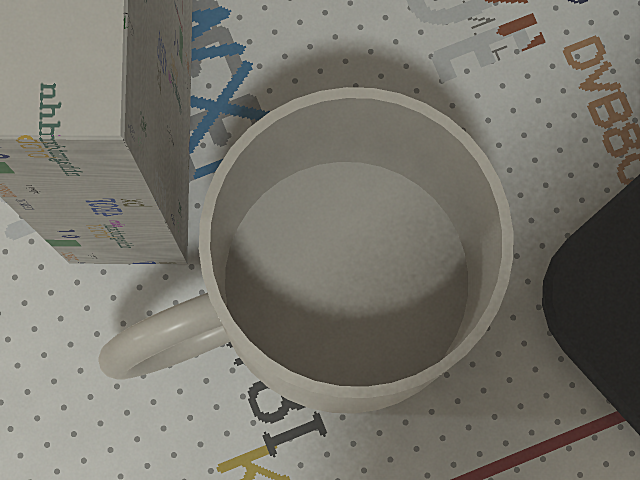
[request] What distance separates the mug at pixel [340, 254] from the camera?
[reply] Roughly 48.5 cm.
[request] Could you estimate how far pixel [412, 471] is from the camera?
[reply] Roughly 47.8 cm.
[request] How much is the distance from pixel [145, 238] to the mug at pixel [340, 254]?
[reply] Roughly 7.5 cm.
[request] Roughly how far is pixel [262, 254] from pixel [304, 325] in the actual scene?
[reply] Roughly 2.6 cm.
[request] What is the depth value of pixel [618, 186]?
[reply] Roughly 49.3 cm.
